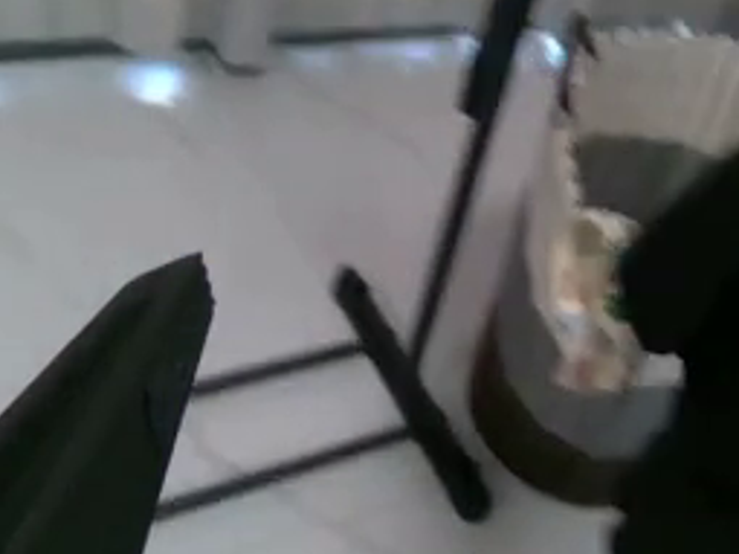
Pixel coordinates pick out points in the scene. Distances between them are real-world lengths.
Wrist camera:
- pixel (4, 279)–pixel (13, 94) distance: 39 centimeters.
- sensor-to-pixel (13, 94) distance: 149 centimeters.
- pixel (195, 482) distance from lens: 107 centimeters.
